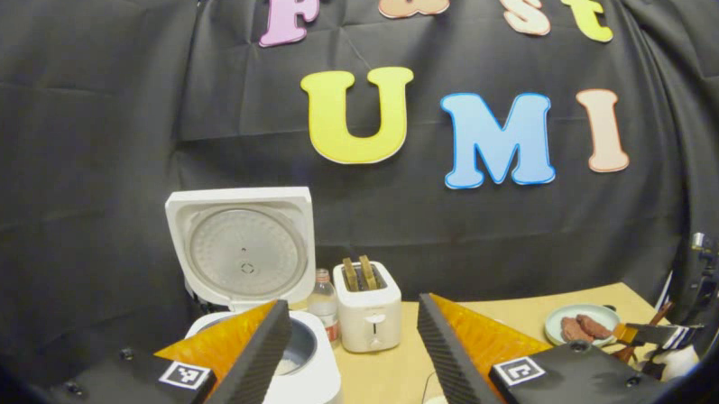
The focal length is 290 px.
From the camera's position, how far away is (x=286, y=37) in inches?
34.47

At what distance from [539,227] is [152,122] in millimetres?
1402

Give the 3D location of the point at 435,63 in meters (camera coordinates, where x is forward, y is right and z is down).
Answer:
(0.796, 0.248, -0.494)

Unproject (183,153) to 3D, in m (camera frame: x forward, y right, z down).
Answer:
(0.961, -0.689, -0.198)

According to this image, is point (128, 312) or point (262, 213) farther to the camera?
point (128, 312)

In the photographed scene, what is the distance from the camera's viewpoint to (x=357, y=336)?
56.7 cm

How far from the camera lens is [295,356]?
19.71 inches

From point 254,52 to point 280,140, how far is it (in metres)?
0.416

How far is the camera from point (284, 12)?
2.817ft

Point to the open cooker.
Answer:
[278,375]

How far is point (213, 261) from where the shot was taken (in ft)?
1.578

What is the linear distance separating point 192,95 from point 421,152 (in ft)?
2.994

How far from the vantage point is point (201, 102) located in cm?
93.0

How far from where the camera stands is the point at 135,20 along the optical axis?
598mm

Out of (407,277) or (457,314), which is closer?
(457,314)

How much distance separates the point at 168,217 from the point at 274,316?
0.409m

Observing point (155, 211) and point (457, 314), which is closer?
point (457, 314)

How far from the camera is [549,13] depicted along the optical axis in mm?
671
